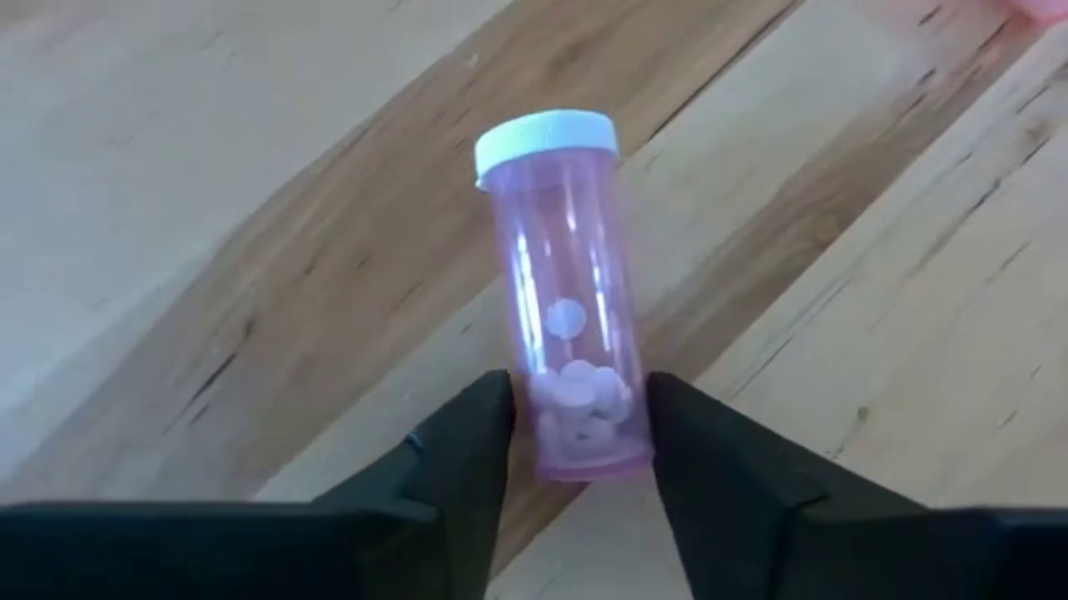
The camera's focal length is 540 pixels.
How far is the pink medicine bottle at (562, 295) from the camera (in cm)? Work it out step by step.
True size ≈ 6.4 cm
Edges: (541, 111), (583, 479)
Apparent size = √((583 − 541)² + (479 − 111)²) = 370 px
Depth = focal length × true size ÷ apparent size = 540 × 6.4 ÷ 370 = 9.3 cm
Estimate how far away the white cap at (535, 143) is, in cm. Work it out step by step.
True size ≈ 2.5 cm
Edges: (476, 159), (613, 123)
Apparent size = √((613 − 476)² + (159 − 123)²) = 142 px
Depth = focal length × true size ÷ apparent size = 540 × 2.5 ÷ 142 = 9.5 cm
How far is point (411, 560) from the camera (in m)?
0.04
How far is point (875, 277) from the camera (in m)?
0.12
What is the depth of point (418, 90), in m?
0.12
